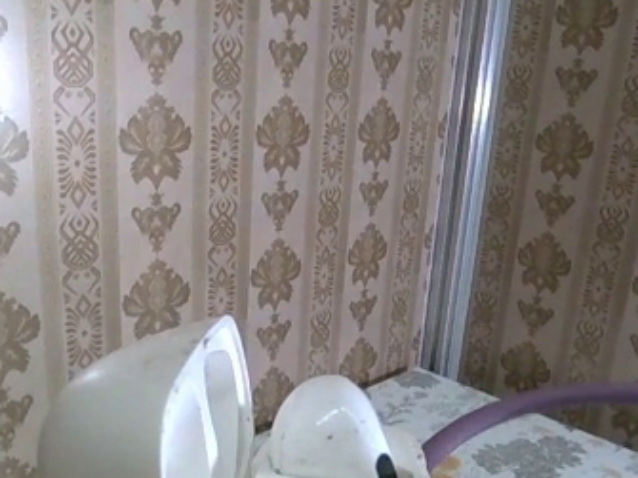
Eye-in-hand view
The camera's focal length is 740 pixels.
Measured from the camera, point 113,39 is 56.3 centimetres away.
The estimated depth of point 595,120 from the camera is 81.0 centimetres.
The distance between the lens and point 227,379 is 8.7 centimetres.
The estimated depth of point 583,248 from the camera is 83.1 centimetres.
The picture puts point 111,250 at a depth of 59.6 centimetres.
The camera is separated from point 421,273 by 93.0 centimetres.
